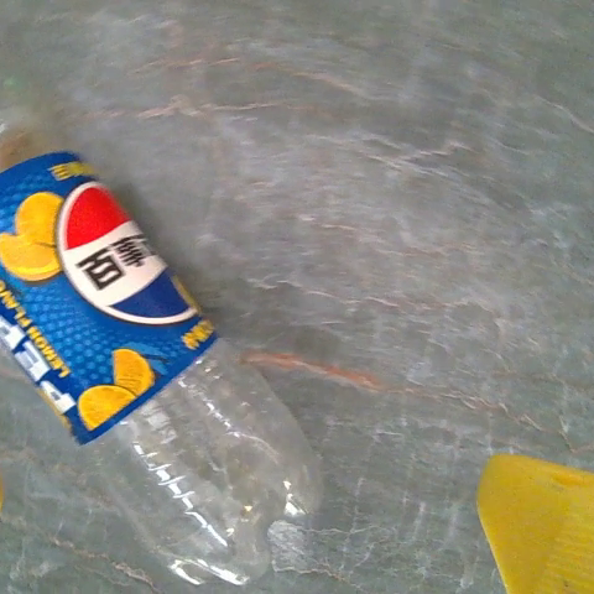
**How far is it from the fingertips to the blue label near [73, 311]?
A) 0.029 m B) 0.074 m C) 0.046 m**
B

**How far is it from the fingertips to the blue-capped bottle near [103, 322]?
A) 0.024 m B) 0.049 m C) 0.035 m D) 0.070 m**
D

